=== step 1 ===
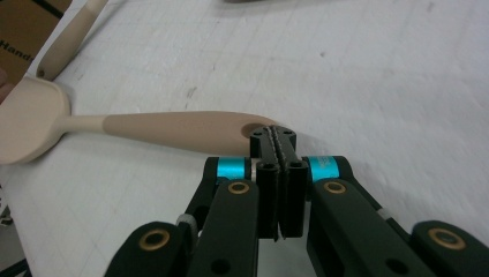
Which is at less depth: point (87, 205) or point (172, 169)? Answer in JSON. {"result": "point (172, 169)"}
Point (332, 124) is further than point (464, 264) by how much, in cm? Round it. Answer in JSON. {"result_cm": 6}
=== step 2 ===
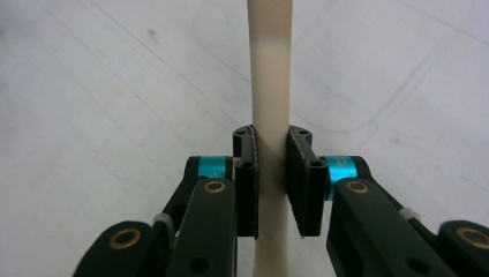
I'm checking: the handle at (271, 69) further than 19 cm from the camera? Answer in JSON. {"result": false}
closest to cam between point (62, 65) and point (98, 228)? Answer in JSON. {"result": "point (98, 228)"}
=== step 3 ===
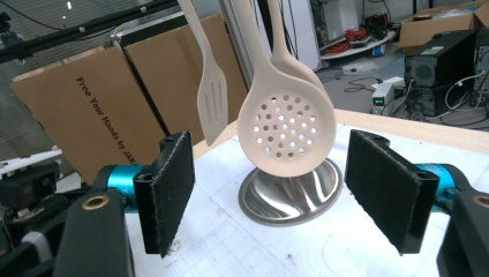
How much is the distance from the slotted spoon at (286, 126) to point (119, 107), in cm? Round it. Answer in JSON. {"result_cm": 170}
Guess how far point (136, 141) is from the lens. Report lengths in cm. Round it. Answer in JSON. {"result_cm": 181}
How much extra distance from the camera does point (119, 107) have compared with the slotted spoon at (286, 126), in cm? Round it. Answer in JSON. {"result_cm": 143}
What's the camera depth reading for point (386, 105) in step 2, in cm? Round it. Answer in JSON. {"result_cm": 14}
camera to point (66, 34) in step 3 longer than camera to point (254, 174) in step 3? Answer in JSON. {"result": true}
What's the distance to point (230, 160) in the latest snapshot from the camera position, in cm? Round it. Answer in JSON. {"result_cm": 47}
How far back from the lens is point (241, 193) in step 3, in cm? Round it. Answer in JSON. {"result_cm": 37}
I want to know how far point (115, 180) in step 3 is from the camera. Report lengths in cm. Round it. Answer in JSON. {"result_cm": 7}
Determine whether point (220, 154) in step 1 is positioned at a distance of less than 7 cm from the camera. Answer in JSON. {"result": false}
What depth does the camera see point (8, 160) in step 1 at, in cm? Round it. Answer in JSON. {"result_cm": 24}
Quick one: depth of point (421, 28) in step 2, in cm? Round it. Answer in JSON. {"result_cm": 15}
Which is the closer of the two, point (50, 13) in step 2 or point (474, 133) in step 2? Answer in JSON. {"result": "point (474, 133) in step 2"}
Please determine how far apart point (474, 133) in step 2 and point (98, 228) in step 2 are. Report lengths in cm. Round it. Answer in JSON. {"result_cm": 22}
